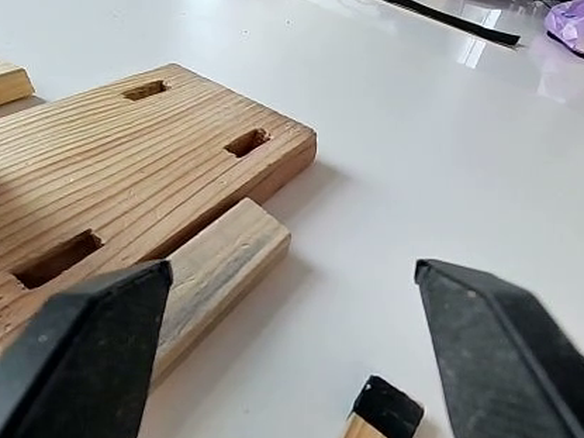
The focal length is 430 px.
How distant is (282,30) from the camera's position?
1.543 ft

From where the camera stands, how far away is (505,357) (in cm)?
6.1

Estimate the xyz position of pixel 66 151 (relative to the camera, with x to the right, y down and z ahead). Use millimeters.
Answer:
(-106, -32, 211)

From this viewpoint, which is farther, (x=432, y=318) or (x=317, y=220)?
(x=317, y=220)

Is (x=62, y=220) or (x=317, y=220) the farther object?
(x=317, y=220)

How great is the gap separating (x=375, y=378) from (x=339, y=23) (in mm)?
467

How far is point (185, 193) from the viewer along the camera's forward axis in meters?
0.20

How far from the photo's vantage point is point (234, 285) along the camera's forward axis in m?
0.17

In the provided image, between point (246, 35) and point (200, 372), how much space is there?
0.37 metres

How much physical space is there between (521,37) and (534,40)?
0.061 ft

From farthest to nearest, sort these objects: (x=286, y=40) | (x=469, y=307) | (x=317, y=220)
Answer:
(x=286, y=40) → (x=317, y=220) → (x=469, y=307)

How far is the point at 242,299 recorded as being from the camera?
185 millimetres

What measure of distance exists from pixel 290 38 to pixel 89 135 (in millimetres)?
288

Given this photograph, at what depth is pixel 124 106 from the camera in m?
0.25

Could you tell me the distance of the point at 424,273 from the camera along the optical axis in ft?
0.31

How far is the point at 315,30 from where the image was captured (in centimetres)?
48.9

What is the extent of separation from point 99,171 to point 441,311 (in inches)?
6.75

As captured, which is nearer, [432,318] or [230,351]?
[432,318]

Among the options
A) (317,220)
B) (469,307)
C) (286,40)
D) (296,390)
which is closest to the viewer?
(469,307)

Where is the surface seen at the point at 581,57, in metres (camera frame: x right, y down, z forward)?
(0.412, -0.229, 0.606)

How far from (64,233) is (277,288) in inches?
3.49

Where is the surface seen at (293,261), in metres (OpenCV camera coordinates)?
(0.001, 0.021, 0.209)

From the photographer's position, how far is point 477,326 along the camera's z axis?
7.0 centimetres
